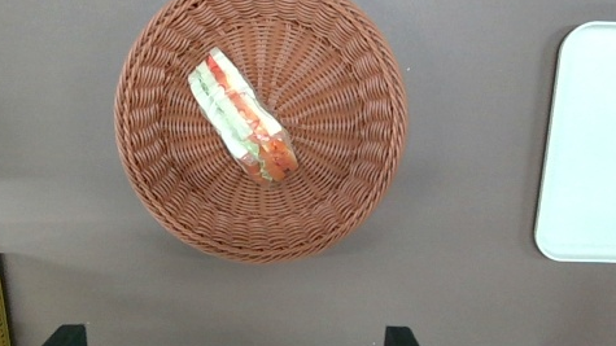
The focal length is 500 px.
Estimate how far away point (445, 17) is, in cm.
53.0
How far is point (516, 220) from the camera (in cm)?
57.3
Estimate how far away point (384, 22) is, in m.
0.532
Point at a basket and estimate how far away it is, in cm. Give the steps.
Pixel: (170, 180)
Edge pixels: (143, 201), (378, 31)
Size in pixels = √((378 - 143)² + (201 - 31)²) = 290 px
Actual size ≈ 29.1 cm
Distance from the camera = focal length · actual size / size in pixels = 500 · 29.1 / 290 = 50.2 cm
